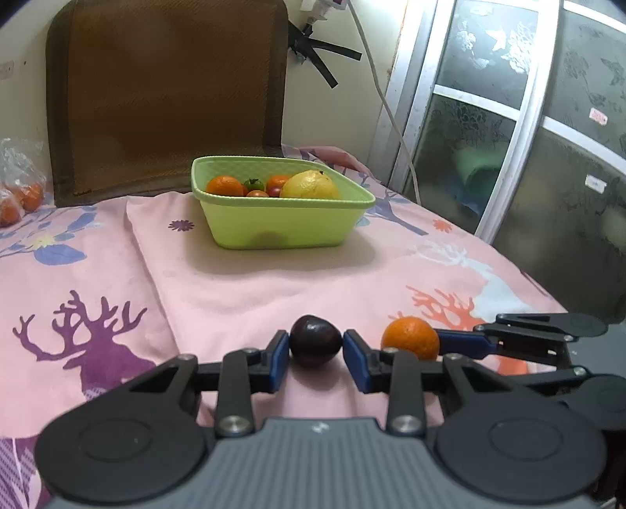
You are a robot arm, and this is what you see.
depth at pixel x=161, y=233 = 240 millimeters
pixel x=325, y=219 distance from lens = 249 millimeters
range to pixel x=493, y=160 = 470 millimeters
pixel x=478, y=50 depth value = 406 millimeters
